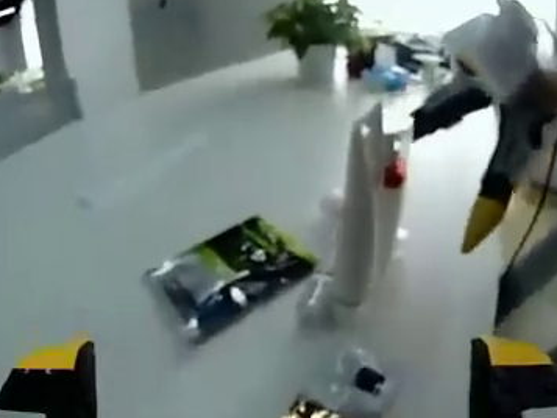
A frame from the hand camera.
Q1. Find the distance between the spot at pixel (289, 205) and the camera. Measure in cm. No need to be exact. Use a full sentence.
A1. From the lens, the spot at pixel (289, 205) is about 44 cm away.

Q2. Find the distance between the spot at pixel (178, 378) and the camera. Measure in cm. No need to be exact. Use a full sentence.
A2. From the lens, the spot at pixel (178, 378) is about 24 cm away.

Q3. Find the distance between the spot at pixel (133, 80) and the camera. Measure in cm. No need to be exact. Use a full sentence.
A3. From the lens, the spot at pixel (133, 80) is about 264 cm away.

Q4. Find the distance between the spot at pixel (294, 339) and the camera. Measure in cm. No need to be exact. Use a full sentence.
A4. From the lens, the spot at pixel (294, 339) is about 27 cm away.

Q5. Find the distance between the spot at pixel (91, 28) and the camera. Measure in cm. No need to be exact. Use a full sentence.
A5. From the lens, the spot at pixel (91, 28) is about 204 cm away.

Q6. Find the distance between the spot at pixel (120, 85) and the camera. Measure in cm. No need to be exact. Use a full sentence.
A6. From the lens, the spot at pixel (120, 85) is about 254 cm away.

